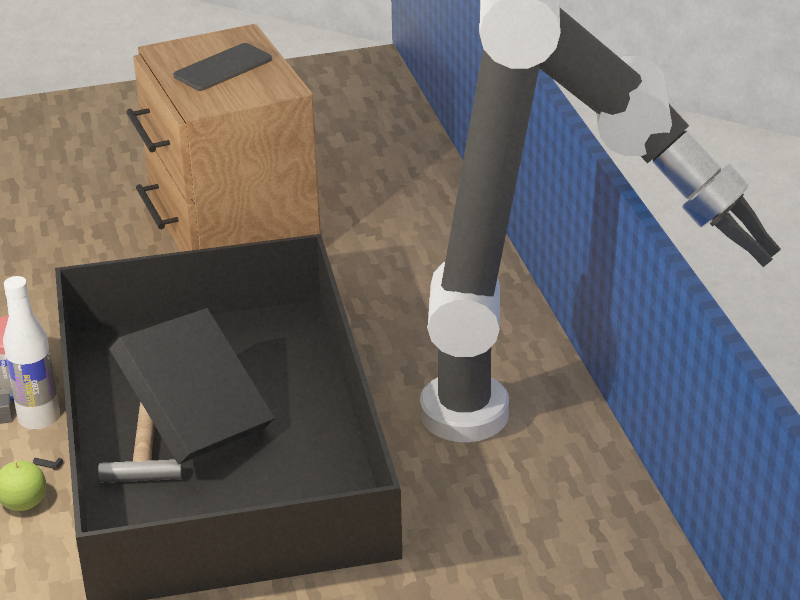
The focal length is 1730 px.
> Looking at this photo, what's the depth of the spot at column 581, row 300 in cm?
251
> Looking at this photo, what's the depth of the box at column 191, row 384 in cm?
236
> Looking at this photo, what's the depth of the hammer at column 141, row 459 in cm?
235
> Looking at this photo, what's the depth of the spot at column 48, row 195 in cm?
298
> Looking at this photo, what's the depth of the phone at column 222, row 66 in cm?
271
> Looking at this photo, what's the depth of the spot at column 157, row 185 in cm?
285
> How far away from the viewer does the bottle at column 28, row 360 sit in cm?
238
